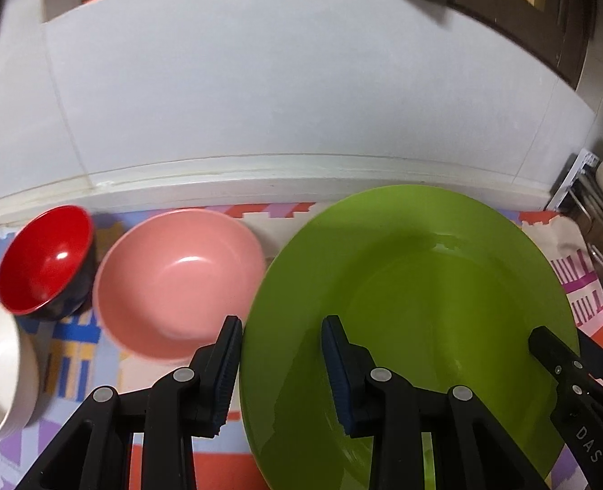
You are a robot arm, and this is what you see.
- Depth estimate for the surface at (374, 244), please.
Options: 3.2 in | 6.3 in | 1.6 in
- 6.3 in
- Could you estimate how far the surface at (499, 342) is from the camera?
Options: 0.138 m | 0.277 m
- 0.138 m
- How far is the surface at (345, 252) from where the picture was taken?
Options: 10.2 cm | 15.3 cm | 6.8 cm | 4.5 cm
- 15.3 cm
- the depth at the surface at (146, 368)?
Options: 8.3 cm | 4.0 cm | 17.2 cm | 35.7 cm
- 17.2 cm
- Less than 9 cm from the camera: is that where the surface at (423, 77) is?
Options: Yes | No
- No
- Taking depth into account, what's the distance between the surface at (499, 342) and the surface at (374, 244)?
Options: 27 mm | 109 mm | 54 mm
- 109 mm
